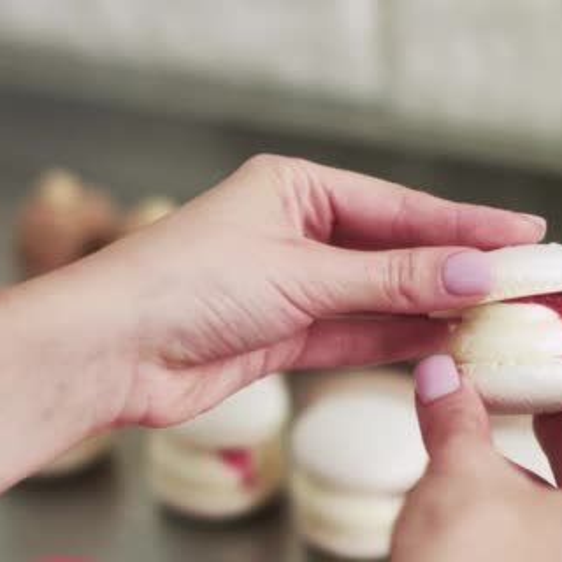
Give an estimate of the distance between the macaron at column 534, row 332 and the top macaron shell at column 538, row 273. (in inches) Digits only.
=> 0.8
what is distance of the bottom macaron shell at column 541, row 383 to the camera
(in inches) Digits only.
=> 26.5
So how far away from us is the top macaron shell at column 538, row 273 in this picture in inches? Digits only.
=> 26.6
